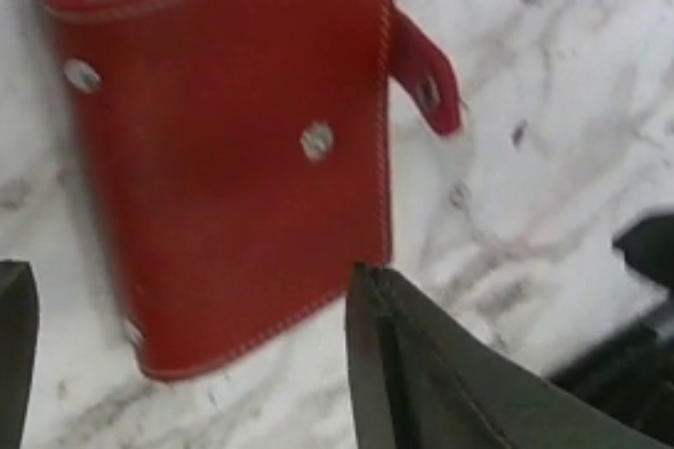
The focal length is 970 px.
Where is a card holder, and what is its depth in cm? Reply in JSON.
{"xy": [228, 72], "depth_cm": 20.3}
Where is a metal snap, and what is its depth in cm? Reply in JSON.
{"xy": [80, 72], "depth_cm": 18.8}
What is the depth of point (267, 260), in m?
0.238
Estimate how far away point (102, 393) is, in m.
0.251
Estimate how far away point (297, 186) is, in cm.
23.2
